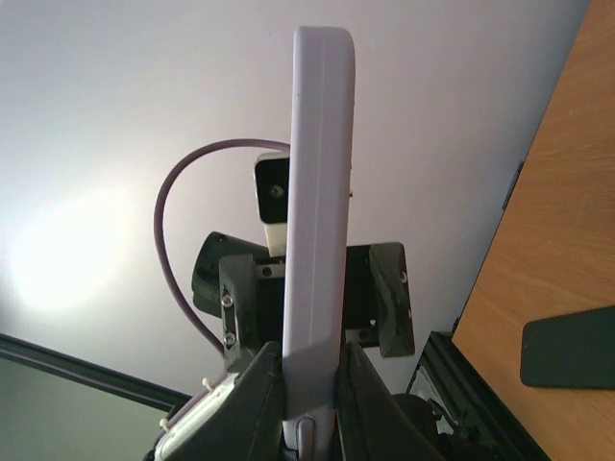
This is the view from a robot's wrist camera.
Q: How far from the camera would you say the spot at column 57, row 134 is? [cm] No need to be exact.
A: That's 68 cm.
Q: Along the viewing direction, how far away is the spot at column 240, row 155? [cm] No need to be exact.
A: Depth: 67 cm.
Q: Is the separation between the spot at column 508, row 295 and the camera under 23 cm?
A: No
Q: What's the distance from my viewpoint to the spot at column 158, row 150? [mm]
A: Depth: 677 mm.
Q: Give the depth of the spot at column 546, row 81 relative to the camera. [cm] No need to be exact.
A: 63 cm or so.
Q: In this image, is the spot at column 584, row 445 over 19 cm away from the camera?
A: Yes
